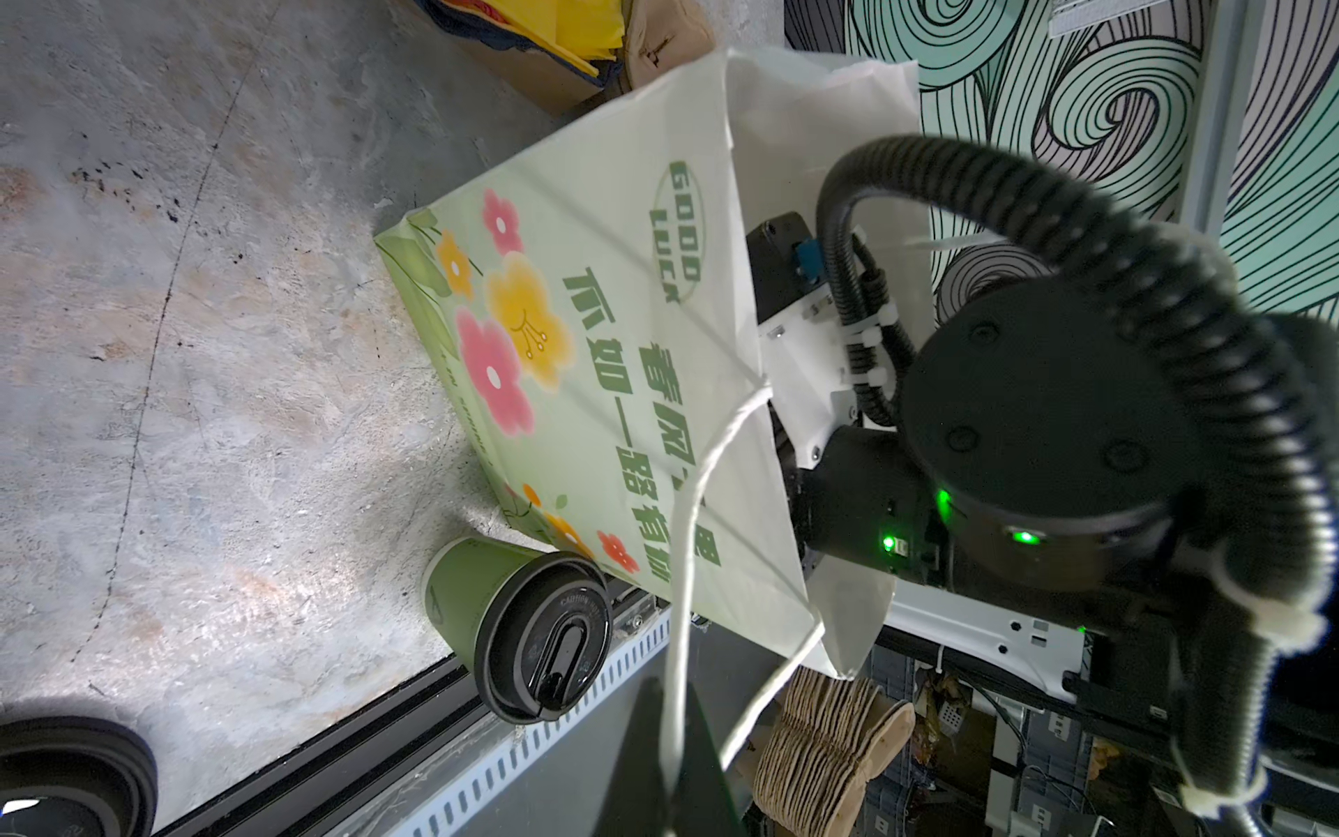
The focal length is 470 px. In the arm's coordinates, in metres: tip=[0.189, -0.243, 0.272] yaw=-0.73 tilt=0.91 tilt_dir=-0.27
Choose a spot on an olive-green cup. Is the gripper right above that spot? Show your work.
Olive-green cup: at (462, 599)
Going straight down, the gripper lands at: (310, 491)
Gap right in the picture ≈ 0.053 m
Gap up in the picture ≈ -0.060 m
Picture right, in the arm's axes = (cos(yaw), sin(yaw)) = (cos(-0.73), sin(-0.73)) = (0.745, -0.667)
Picture up, in the arm's axes = (-sin(yaw), cos(yaw)) = (0.667, 0.745)
Move = gap right × picture right + gap up × picture up = 0.053 × (0.745, -0.667) + (-0.060) × (0.667, 0.745) = (-0.001, -0.080) m
Target = tip + move = (0.189, -0.243) + (-0.001, -0.080) = (0.188, -0.323) m
Length of the move = √((-0.001)² + (-0.080)²) = 0.080 m
Lined up (within 0.02 m)? 0.080 ≥ 0.02, so no
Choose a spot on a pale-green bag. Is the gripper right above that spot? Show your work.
Pale-green bag: at (602, 348)
Going straight down, the gripper lands at: (310, 491)
Gap right in the picture ≈ 0.048 m
Gap up in the picture ≈ 0.069 m
Picture right, in the arm's axes = (cos(yaw), sin(yaw)) = (cos(-0.73), sin(-0.73)) = (0.745, -0.667)
Picture up, in the arm's axes = (-sin(yaw), cos(yaw)) = (0.667, 0.745)
Move = gap right × picture right + gap up × picture up = 0.048 × (0.745, -0.667) + 0.069 × (0.667, 0.745) = (0.082, 0.019) m
Target = tip + move = (0.189, -0.243) + (0.082, 0.019) = (0.271, -0.224) m
Length of the move = √(0.082² + 0.019²) = 0.084 m
Lined up (within 0.02 m)? 0.084 ≥ 0.02, so no
